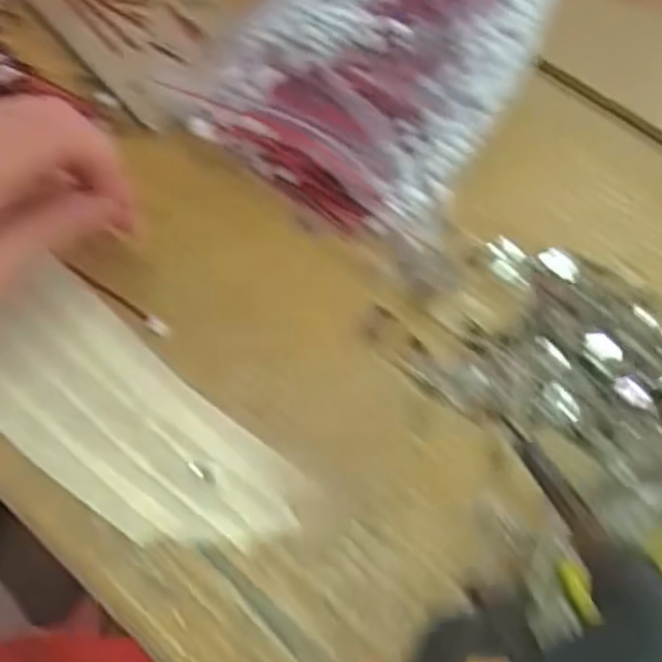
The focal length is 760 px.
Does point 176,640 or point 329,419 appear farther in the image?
point 329,419

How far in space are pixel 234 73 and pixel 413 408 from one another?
0.665ft

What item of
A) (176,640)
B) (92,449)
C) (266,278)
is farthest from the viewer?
(266,278)

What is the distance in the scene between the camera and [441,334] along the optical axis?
35.6cm

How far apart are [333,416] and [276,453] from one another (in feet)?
0.10

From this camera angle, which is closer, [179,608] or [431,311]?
[179,608]

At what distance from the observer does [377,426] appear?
338 mm

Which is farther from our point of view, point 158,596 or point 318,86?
point 318,86

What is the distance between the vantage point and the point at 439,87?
380 millimetres

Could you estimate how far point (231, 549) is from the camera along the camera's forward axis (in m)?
0.31

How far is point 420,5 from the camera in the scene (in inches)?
15.39

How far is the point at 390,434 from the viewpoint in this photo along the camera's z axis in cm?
33.7

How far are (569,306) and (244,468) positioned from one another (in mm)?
169

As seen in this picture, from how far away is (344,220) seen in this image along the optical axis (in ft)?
1.25

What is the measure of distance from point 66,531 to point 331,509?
0.346 feet

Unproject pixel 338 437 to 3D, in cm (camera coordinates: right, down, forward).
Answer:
(0.3, 4.6, 33.5)

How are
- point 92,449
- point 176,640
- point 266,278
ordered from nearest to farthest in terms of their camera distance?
1. point 176,640
2. point 92,449
3. point 266,278

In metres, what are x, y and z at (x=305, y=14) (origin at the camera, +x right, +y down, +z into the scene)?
(-0.014, -0.168, 0.396)

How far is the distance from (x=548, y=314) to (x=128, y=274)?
0.660 feet

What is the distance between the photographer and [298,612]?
30.0 centimetres

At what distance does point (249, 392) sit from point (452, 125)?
0.547 ft

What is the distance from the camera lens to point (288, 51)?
0.39 m

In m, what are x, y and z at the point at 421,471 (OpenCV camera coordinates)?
(0.039, 0.060, 0.329)
